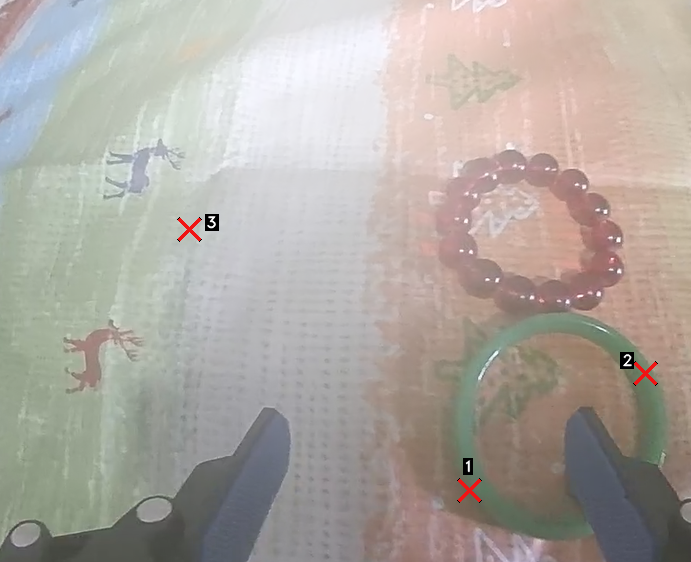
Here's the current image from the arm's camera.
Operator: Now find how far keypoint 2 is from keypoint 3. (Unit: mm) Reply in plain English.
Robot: Straight line: 170 millimetres.
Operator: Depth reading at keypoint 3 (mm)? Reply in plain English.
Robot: It's roughly 175 millimetres from the lens.
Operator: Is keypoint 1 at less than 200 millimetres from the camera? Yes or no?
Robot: Yes.
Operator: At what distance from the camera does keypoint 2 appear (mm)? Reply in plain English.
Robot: Approximately 136 millimetres.
